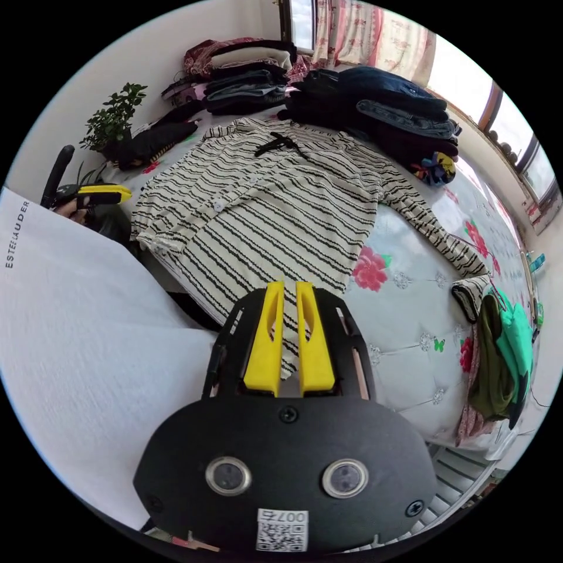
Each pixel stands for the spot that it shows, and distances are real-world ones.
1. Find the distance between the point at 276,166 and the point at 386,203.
0.270 m
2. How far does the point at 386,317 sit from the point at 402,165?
0.548 m
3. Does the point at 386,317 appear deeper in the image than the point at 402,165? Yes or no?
No
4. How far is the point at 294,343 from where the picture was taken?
0.225 m
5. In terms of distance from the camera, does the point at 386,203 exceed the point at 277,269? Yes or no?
Yes
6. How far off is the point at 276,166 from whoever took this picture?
0.330 m
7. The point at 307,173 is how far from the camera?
0.317 m
